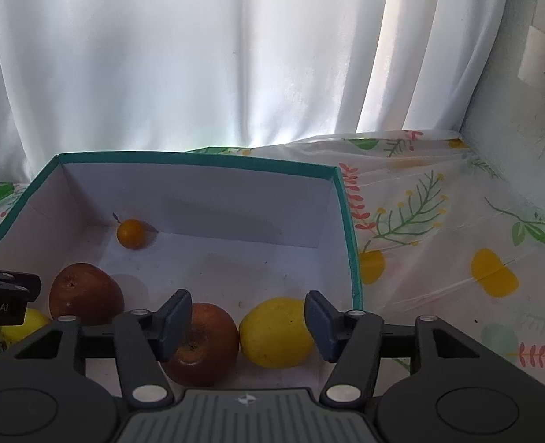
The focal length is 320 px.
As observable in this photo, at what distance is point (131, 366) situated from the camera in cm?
6.4

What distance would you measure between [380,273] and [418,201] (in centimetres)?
13.8

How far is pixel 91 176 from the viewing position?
0.993 feet

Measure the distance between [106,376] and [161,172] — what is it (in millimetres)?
193

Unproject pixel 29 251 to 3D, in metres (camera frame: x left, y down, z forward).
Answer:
(0.232, 0.030, 0.252)

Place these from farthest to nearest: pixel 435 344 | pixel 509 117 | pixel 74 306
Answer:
pixel 509 117, pixel 74 306, pixel 435 344

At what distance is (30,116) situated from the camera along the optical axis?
12.86 inches

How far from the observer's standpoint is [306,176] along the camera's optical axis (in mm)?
286

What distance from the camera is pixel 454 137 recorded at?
530 millimetres

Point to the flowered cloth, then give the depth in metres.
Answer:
[462,231], 0.377 metres

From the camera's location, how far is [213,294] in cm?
30.7

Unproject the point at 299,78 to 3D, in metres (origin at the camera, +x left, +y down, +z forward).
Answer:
(-0.039, -0.191, 0.413)

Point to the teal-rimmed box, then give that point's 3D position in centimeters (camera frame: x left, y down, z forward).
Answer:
(348, 231), at (-5.5, 0.7, 23.3)

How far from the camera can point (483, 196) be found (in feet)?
1.41

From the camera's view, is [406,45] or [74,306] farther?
[406,45]

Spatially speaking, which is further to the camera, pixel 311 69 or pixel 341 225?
pixel 311 69

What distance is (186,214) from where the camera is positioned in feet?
1.09

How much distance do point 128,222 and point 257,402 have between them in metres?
0.32

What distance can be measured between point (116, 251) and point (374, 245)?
0.29 metres
